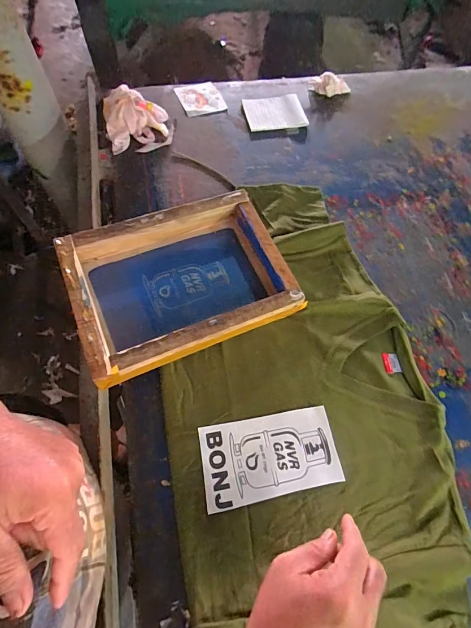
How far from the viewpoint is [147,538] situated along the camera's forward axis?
1.374 ft

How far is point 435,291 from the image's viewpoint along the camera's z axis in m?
0.569

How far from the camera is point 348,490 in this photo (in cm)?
43.1

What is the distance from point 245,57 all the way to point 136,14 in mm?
1297

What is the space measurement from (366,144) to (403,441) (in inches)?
22.92

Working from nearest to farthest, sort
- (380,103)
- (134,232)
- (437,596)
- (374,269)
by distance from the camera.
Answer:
(437,596)
(134,232)
(374,269)
(380,103)

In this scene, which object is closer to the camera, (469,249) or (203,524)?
(203,524)

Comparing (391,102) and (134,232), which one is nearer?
(134,232)

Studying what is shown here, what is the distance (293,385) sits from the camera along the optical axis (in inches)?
19.22

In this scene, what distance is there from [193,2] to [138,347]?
3.741 ft

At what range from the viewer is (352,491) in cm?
43.0

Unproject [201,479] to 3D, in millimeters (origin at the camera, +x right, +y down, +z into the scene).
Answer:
(-42, 208, 435)

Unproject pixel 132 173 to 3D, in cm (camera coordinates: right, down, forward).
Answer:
(-19.8, -27.0, 66.4)

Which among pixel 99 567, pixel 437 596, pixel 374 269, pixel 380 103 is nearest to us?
pixel 99 567

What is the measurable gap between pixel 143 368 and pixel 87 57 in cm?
236.2

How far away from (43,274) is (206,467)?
1394 millimetres

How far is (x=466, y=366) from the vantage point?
0.515m

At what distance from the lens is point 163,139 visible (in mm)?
680

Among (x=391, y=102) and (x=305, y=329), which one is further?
(x=391, y=102)

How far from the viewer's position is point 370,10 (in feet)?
4.042

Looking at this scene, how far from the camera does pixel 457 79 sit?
2.745 ft

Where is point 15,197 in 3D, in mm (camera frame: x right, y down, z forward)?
(-1002, -528, 1575)

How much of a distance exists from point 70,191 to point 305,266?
0.586 m
